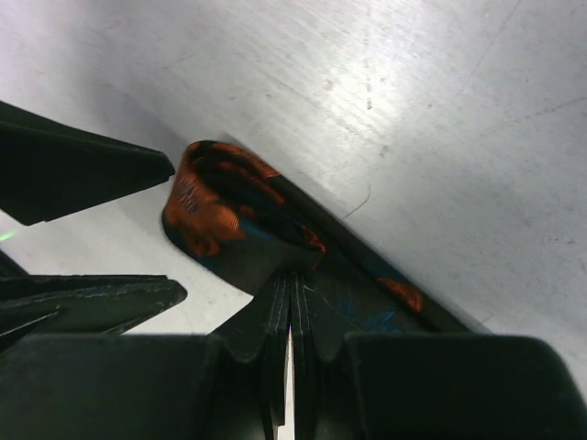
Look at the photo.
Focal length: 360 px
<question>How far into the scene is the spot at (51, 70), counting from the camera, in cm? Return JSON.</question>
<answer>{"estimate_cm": 19.2}</answer>
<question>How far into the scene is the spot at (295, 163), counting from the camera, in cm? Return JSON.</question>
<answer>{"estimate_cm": 14.9}</answer>
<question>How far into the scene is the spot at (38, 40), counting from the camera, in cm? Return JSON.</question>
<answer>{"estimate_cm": 18.6}</answer>
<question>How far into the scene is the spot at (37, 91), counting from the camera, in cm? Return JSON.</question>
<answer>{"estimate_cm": 20.7}</answer>
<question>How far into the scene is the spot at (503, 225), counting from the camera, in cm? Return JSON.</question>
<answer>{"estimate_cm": 12.2}</answer>
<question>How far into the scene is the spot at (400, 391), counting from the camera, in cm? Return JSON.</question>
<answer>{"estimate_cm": 2.9}</answer>
